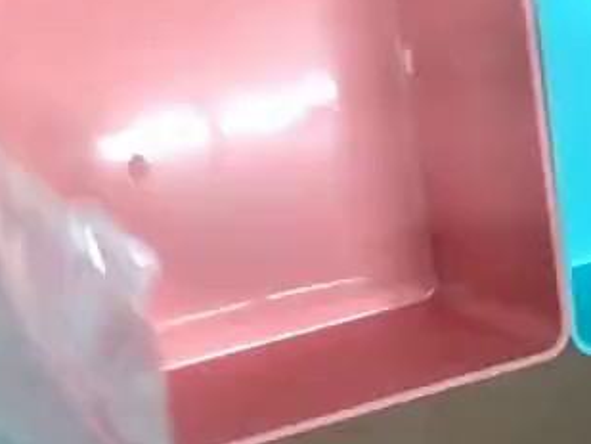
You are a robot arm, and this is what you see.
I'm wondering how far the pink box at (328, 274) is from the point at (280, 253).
It's about 3.0 cm.
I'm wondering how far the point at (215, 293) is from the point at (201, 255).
It's about 2.2 cm.
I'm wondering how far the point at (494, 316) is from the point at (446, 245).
It's about 5.0 cm.
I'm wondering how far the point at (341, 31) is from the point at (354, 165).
It's about 6.9 cm.
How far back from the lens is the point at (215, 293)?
Around 39.5 cm.
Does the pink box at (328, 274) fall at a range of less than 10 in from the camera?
No.
